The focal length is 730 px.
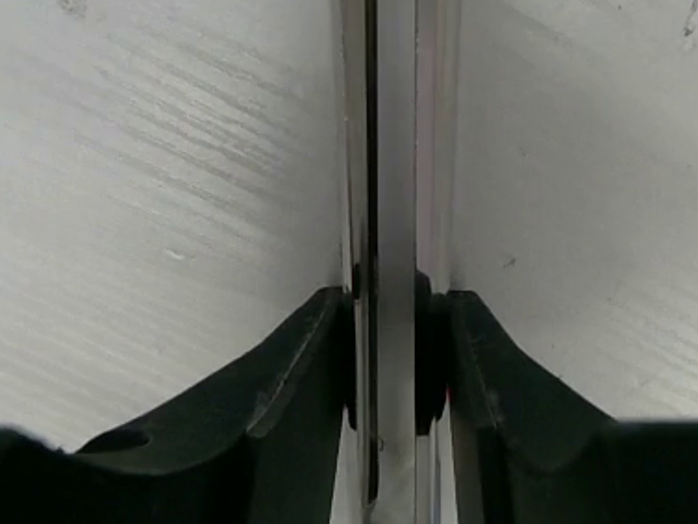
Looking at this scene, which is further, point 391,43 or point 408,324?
point 408,324

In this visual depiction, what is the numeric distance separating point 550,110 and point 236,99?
2.28 inches

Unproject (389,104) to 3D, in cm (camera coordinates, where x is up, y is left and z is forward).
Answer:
(2.8, -0.7, 13.0)

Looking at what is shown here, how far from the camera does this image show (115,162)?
14.2 centimetres

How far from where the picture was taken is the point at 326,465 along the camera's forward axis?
0.410 ft

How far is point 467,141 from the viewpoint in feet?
0.438

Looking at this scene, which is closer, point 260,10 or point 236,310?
point 260,10

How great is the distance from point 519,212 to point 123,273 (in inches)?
3.19

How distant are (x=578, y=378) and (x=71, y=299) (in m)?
0.109

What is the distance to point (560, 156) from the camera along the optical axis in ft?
0.439

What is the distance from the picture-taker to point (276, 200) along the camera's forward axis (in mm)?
143

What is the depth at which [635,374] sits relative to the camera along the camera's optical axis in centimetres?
15.6

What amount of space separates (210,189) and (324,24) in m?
0.039

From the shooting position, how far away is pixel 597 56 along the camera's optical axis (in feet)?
0.409

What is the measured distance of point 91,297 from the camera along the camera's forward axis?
0.156 metres

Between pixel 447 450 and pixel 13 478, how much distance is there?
13.7 centimetres

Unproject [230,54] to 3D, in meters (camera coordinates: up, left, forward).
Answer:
(0.037, 0.021, 0.130)

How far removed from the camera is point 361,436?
0.530 ft

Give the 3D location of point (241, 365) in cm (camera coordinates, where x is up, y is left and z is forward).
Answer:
(-1.4, 1.5, 10.4)

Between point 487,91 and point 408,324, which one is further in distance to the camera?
point 408,324

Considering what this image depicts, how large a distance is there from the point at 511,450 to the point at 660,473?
3.6 cm
